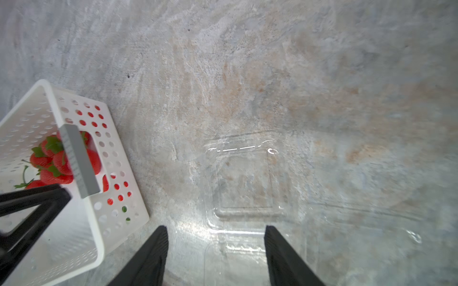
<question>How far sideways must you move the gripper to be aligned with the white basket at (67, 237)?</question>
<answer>Left 28.5 cm</answer>
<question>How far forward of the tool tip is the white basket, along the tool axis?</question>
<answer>13.0 cm</answer>
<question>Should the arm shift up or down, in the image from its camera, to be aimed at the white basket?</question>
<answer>Down</answer>
